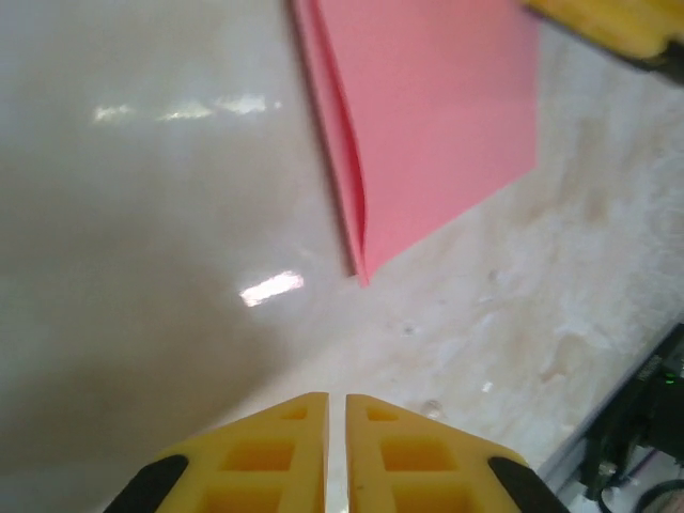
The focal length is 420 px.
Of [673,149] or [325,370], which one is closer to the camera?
[325,370]

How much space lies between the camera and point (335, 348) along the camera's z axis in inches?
4.52

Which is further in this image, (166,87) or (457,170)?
(457,170)

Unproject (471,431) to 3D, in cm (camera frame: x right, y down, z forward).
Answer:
(5.9, 7.3, 17.9)

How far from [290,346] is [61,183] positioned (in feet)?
0.20

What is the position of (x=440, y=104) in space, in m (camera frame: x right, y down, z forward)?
(0.029, -0.043, 0.117)

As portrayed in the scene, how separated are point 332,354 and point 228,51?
0.252ft

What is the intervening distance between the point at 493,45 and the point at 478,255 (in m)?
0.07

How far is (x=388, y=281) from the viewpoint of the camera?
121 mm

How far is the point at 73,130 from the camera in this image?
0.07 metres

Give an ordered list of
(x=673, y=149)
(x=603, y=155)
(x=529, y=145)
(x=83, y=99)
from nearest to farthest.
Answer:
(x=83, y=99) → (x=529, y=145) → (x=603, y=155) → (x=673, y=149)

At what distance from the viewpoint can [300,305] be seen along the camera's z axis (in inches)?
4.08

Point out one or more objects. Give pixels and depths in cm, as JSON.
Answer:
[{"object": "sheet", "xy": [449, 118], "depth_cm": 12.0}, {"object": "bare table", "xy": [128, 214], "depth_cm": 7.4}]

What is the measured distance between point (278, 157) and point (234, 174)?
1.1cm

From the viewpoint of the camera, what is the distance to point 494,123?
0.441 feet

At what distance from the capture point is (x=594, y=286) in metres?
0.23

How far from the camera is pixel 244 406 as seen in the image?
0.10 m

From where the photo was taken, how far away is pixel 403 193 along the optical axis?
11.6cm
